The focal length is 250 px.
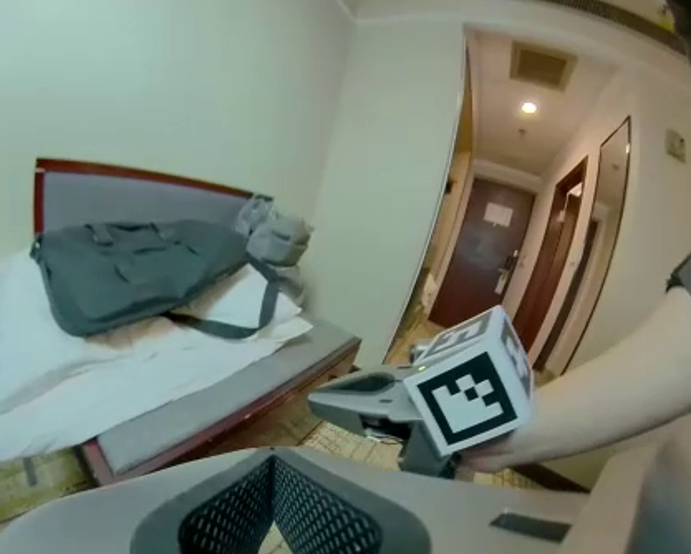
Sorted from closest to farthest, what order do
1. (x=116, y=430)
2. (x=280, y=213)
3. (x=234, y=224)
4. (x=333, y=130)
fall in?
(x=116, y=430), (x=234, y=224), (x=280, y=213), (x=333, y=130)

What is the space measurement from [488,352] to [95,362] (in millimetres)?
526

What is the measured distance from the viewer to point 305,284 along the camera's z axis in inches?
62.85

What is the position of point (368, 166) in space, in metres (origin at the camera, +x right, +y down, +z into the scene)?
(0.144, -0.601, 1.402)

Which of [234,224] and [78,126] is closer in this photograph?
[78,126]

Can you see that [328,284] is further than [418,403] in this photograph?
Yes

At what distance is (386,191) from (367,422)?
1315 mm

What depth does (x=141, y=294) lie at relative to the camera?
349 mm

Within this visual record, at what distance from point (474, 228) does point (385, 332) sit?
105.08 inches

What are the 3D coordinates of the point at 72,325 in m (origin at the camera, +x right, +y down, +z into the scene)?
(-0.439, 0.063, 0.250)

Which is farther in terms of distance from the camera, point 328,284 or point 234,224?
point 328,284

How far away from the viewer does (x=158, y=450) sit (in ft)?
0.817

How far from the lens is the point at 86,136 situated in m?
0.397

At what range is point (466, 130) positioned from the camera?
2.376m

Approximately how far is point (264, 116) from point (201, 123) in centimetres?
31.6

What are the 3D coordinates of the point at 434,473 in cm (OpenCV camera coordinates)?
(8.6, 15.8, 17.9)

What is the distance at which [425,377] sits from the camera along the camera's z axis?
0.555 feet

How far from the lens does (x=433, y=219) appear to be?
130.5 cm

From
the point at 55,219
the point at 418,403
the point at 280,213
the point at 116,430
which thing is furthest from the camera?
the point at 280,213

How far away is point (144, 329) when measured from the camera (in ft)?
1.283

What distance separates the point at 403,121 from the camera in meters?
1.312

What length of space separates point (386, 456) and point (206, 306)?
3.222 feet

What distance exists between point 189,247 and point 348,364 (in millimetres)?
685
